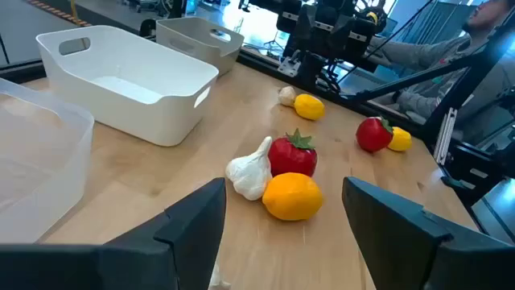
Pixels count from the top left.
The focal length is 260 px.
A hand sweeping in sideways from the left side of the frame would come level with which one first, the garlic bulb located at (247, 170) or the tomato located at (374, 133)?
the garlic bulb
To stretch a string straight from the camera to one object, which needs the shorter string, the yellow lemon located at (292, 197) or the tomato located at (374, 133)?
the yellow lemon
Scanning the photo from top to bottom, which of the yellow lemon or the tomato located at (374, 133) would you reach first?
the tomato
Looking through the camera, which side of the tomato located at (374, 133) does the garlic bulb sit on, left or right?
left
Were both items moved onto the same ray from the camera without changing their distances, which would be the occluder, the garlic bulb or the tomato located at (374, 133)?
the garlic bulb
